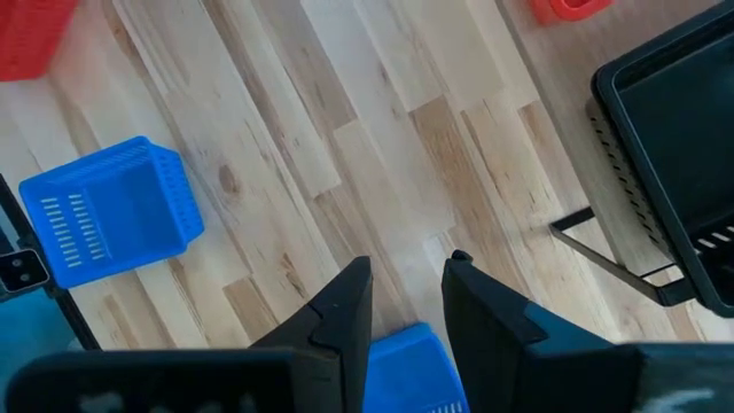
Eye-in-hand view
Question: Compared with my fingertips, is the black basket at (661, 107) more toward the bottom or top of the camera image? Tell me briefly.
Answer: The black basket at (661, 107) is closer to the top edge than the fingertips.

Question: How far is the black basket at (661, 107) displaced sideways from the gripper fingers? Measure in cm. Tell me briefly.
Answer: 13.9 cm to the right or so.

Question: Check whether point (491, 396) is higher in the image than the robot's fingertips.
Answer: No.

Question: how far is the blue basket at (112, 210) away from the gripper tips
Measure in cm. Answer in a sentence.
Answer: I'd put it at 42.9 cm.

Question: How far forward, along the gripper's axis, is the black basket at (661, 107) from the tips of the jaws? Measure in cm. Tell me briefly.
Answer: Still 10.2 cm.

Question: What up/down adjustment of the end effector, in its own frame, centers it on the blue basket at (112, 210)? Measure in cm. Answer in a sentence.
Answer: Go 9.2 cm down.

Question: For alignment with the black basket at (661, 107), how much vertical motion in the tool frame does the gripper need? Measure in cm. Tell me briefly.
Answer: Looks like 3.7 cm up.

